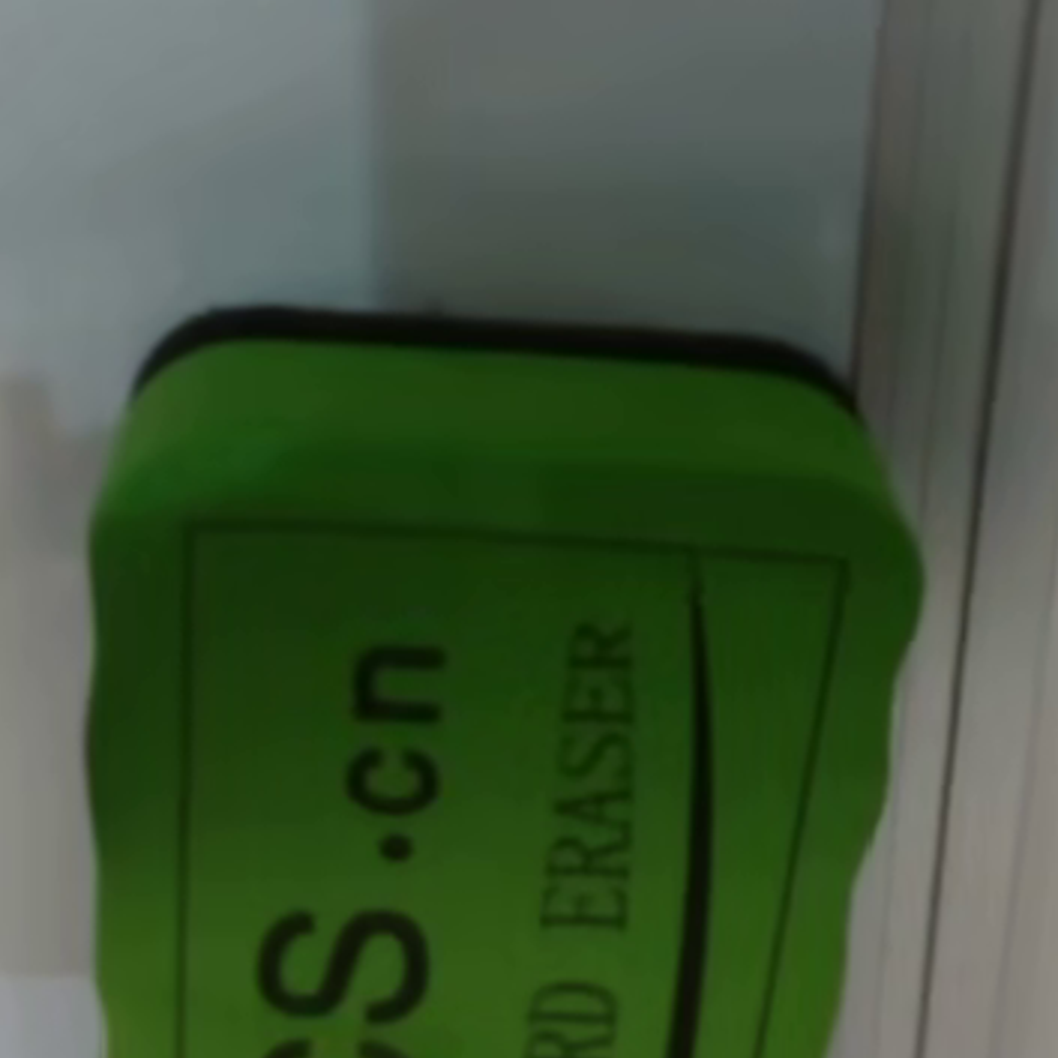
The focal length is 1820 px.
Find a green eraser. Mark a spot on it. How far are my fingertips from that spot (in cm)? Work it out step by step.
Where the fingertips would meet: pixel (530, 814), depth ≈ 12.0 cm
Green eraser: pixel (508, 630), depth ≈ 12.9 cm
Ahead = object depth − fingertip depth = 12.9 − 12.0 = 0.9 cm
Right of the fingertips ≈ -0.1 cm
Down from the fingertips ≈ -1.1 cm
Distance = √(ahead² + right² + down²) = √(0.9² + (-0.1)² + (-1.1)²) = 1.4 cm
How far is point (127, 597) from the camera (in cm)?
12.6
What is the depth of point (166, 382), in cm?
13.3
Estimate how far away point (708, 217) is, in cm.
14.0
